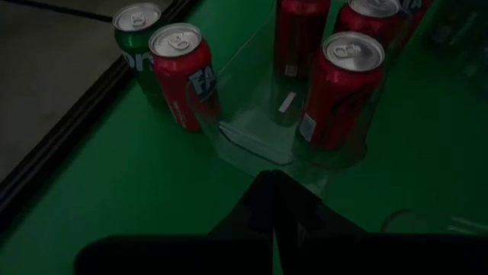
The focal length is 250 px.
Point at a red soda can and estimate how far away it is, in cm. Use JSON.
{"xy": [348, 69], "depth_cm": 21.3}
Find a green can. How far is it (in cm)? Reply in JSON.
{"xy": [138, 19], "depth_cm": 27.4}
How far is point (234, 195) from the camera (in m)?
0.29
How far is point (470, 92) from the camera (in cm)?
35.9
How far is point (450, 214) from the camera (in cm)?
26.8
